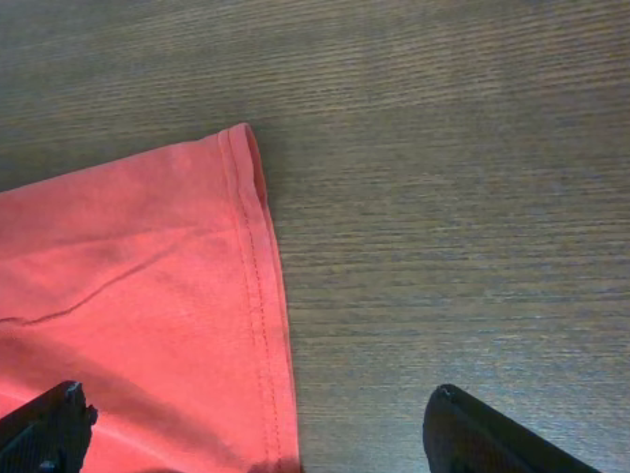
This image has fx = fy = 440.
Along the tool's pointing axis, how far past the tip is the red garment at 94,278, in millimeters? 117 millimeters
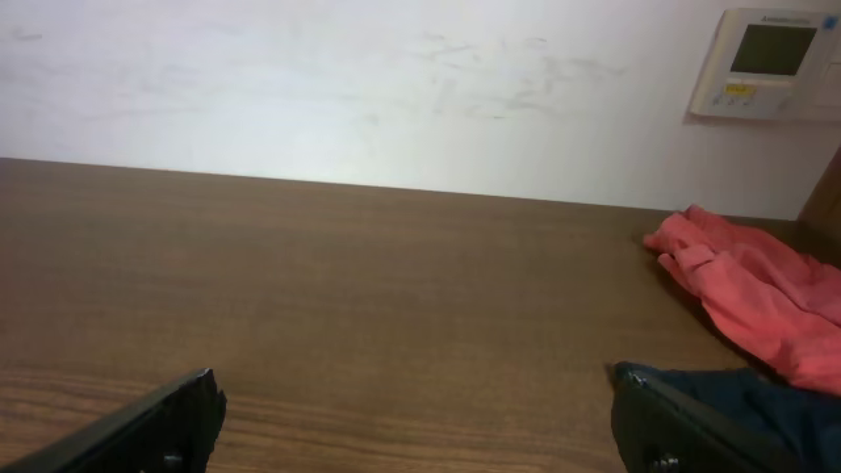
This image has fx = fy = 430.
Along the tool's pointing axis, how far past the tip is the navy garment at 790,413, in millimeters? 142 millimeters
